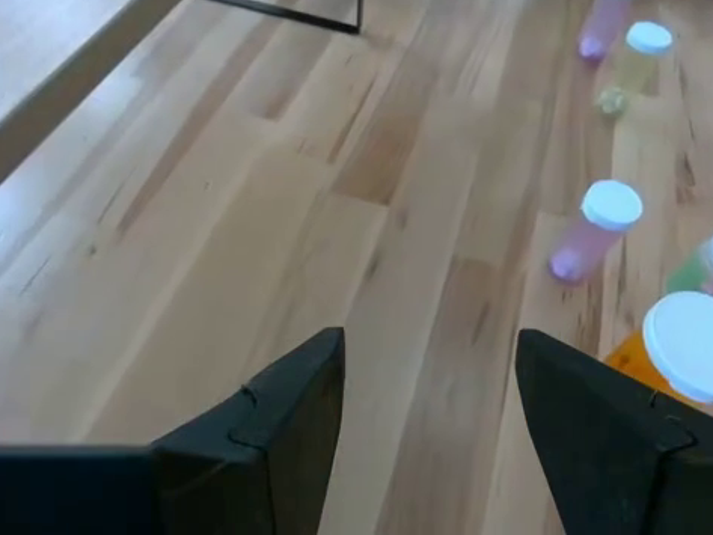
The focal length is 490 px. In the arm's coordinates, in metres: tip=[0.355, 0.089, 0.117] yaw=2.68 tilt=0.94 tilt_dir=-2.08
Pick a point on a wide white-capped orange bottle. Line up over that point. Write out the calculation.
Wide white-capped orange bottle: at (686, 351)
Where the gripper would land: (399, 471)
Offset right in the picture ≈ 0.107 m
Offset up in the picture ≈ 0.032 m
Picture right, in the arm's axes = (cos(yaw), sin(yaw)) = (cos(2.68), sin(2.68)) = (-0.895, 0.445)
Picture up, in the arm's axes = (-sin(yaw), cos(yaw)) = (-0.445, -0.895)
Move = offset right × picture right + offset up × picture up = 0.107 × (-0.895, 0.445) + 0.032 × (-0.445, -0.895) = (-0.110, 0.019) m
Target = tip + move = (0.355, 0.089) + (-0.110, 0.019) = (0.245, 0.108) m
Length of the move = √((-0.110)² + 0.019²) = 0.112 m
Already lined up (within 0.02 m)? 0.112 ≥ 0.02, so no
